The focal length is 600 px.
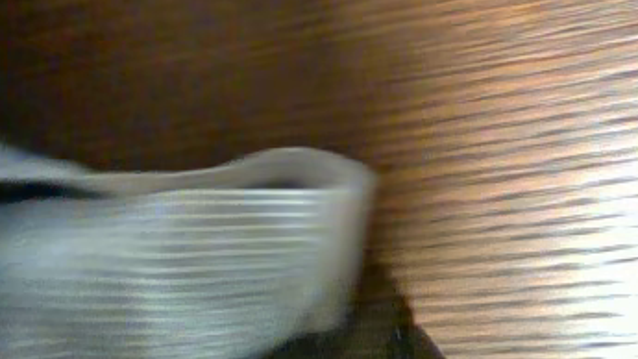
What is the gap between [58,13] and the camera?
0.291ft

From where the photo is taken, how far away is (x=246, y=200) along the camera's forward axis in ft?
0.30

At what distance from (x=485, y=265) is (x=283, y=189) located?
33 mm

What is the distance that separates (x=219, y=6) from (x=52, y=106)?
3.1 centimetres

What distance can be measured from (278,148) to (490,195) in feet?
0.10

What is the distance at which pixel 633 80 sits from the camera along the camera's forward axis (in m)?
0.08

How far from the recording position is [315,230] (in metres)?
0.09

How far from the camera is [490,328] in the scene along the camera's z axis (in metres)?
0.09

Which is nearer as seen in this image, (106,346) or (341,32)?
(341,32)

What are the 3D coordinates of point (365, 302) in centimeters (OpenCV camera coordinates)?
(0.7, 1.9, 9.5)

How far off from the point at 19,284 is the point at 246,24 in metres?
0.06

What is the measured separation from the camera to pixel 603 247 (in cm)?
8.7

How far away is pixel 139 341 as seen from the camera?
0.10 m

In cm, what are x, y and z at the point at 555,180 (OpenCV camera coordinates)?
(3.4, 0.0, 8.5)

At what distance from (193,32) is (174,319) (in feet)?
0.15

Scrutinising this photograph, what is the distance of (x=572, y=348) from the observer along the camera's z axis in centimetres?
9.3

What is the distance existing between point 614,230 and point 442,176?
0.03 m

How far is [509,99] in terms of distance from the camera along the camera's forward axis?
82 millimetres

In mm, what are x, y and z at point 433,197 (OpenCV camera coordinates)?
(17, 3, 89)
